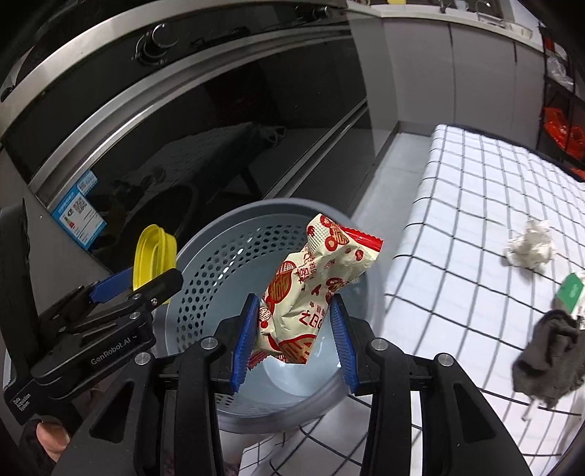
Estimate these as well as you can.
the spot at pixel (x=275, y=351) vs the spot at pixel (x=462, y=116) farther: the spot at pixel (x=462, y=116)
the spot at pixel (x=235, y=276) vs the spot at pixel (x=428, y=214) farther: the spot at pixel (x=235, y=276)
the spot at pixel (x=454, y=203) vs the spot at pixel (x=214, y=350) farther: the spot at pixel (x=454, y=203)
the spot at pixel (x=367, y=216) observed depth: 32.5 inches
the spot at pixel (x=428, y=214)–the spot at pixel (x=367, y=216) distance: 24.4 inches
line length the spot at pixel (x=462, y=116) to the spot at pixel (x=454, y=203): 44.4 inches
